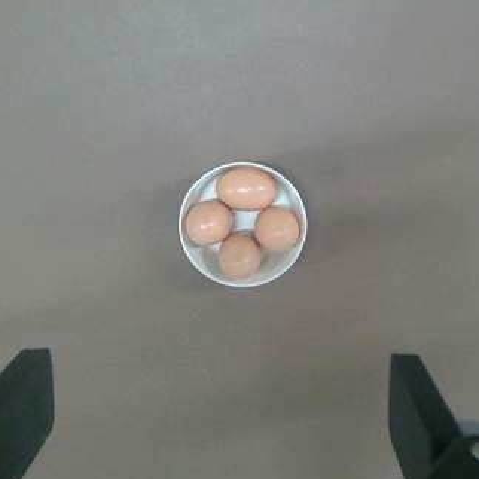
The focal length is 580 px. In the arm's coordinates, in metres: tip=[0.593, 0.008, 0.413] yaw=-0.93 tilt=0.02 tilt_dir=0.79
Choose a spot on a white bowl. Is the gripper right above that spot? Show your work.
White bowl: pixel (275, 265)
Spot straight below the gripper: (250, 183)
Offset right in the picture ≈ 0.023 m
Offset up in the picture ≈ -0.081 m
Picture right, in the arm's axes = (cos(yaw), sin(yaw)) = (cos(-0.93), sin(-0.93)) = (0.598, -0.802)
Picture up, in the arm's axes = (-sin(yaw), cos(yaw)) = (0.802, 0.598)
Move = offset right · picture right + offset up · picture up = 0.023 · (0.598, -0.802) + (-0.081) · (0.802, 0.598) = (-0.051, -0.067) m
Goal = tip + move = (0.593, 0.008) + (-0.051, -0.067) = (0.542, -0.059) m
Distance to move = √((-0.051)² + (-0.067)²) = 0.084 m
Lined up (within 0.02 m)? 0.084 ≥ 0.02, so no
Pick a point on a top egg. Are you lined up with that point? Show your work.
Top egg: pixel (246, 188)
Spot straight below the gripper: (250, 183)
Offset right in the picture ≈ -0.004 m
Offset up in the picture ≈ -0.005 m
Picture right, in the arm's axes = (cos(yaw), sin(yaw)) = (cos(-0.93), sin(-0.93)) = (0.598, -0.802)
Picture up, in the arm's axes = (-sin(yaw), cos(yaw)) = (0.802, 0.598)
Move = offset right · picture right + offset up · picture up = -0.004 · (0.598, -0.802) + (-0.005) · (0.802, 0.598) = (-0.006, 0.000) m
Goal = tip + move = (0.593, 0.008) + (-0.006, 0.000) = (0.587, 0.008) m
Distance to move = √((-0.006)² + 0.000²) = 0.006 m
Lined up (within 0.02 m)? 0.006 < 0.02, so yes
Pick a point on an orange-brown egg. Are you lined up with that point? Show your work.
Orange-brown egg: pixel (238, 258)
Spot straight below the gripper: (250, 183)
Offset right in the picture ≈ -0.012 m
Offset up in the picture ≈ -0.070 m
Picture right, in the arm's axes = (cos(yaw), sin(yaw)) = (cos(-0.93), sin(-0.93)) = (0.598, -0.802)
Picture up, in the arm's axes = (-sin(yaw), cos(yaw)) = (0.802, 0.598)
Move = offset right · picture right + offset up · picture up = -0.012 · (0.598, -0.802) + (-0.070) · (0.802, 0.598) = (-0.063, -0.032) m
Goal = tip + move = (0.593, 0.008) + (-0.063, -0.032) = (0.530, -0.024) m
Distance to move = √((-0.063)² + (-0.032)²) = 0.071 m
Lined up (within 0.02 m)? 0.071 ≥ 0.02, so no
